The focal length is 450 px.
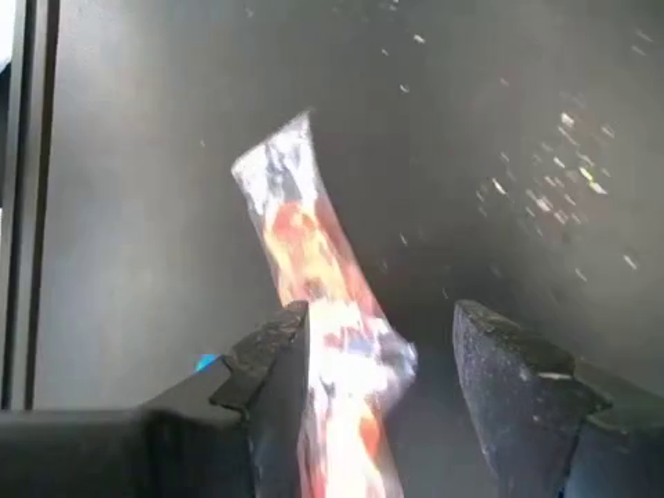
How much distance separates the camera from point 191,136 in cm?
17.1

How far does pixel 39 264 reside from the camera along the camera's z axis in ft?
0.63

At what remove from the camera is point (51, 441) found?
35 mm

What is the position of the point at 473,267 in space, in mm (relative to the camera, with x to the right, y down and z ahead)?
(44, 6, 137)

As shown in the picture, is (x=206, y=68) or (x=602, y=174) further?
(x=206, y=68)

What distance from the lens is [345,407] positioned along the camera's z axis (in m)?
0.14

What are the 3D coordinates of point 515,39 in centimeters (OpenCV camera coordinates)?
(5.6, -6.4, 13.6)

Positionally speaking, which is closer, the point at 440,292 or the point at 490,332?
the point at 490,332

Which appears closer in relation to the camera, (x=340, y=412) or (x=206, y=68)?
(x=340, y=412)

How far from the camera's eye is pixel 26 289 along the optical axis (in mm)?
193

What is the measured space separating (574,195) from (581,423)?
8.7cm

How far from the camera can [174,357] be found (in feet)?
0.56

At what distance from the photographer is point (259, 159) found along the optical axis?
0.525 feet

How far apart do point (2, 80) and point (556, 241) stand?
0.812 ft

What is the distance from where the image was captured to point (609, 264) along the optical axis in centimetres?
12.6

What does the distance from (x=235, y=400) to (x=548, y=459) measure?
4.9 cm

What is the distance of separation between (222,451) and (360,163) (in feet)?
0.38
